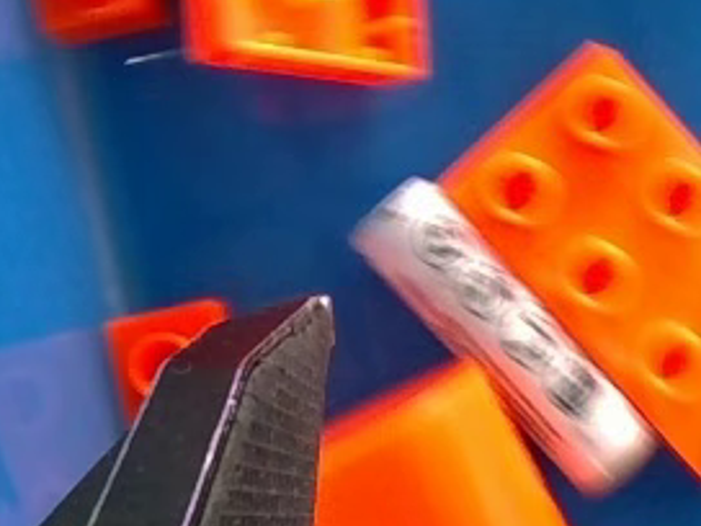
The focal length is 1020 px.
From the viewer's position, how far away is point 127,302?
14.8 cm

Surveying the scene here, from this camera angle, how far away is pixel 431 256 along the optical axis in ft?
0.441

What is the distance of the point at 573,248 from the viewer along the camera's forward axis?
0.444 ft

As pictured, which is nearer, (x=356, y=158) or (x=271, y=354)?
(x=271, y=354)

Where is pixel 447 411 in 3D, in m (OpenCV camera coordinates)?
(0.012, 0.018, 0.121)

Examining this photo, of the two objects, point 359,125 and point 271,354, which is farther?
point 359,125

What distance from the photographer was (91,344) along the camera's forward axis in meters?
0.135

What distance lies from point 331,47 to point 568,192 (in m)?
0.037

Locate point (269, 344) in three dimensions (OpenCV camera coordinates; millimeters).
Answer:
(-7, 7, 86)

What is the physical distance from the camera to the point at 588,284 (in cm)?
13.6

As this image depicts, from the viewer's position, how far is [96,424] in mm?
129

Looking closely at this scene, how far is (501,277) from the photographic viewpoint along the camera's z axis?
134 mm

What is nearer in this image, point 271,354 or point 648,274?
point 271,354

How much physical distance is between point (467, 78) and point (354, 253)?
31mm

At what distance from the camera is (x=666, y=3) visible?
0.150 m

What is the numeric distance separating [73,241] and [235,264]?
0.91 inches

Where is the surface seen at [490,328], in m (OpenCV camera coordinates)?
(0.019, 0.009, 0.134)

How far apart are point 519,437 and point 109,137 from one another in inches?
2.83

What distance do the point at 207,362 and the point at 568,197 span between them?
0.230ft

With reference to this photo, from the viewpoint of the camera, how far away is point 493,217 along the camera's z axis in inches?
5.36
